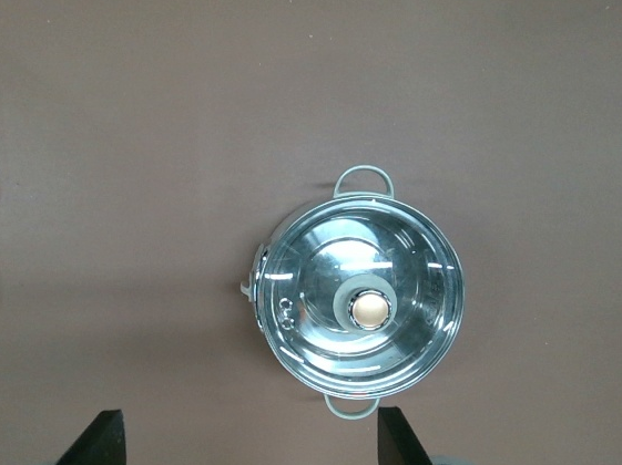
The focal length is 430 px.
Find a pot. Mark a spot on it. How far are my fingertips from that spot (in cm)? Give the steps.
Where the fingertips would meet: at (251, 415), depth ≈ 16.4 cm
Pot: at (355, 288), depth ≈ 46.0 cm
Forward = object depth − fingertip depth = 46.0 − 16.4 = 29.6 cm
Right of the fingertips ≈ 9.1 cm
Down from the fingertips ≈ -2.9 cm
Distance = √(forward² + right² + down²) = √(29.6² + 9.1² + (-2.9)²) = 31.1 cm
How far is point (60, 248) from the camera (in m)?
0.626
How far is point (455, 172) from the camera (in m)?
0.615
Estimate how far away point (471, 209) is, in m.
0.621
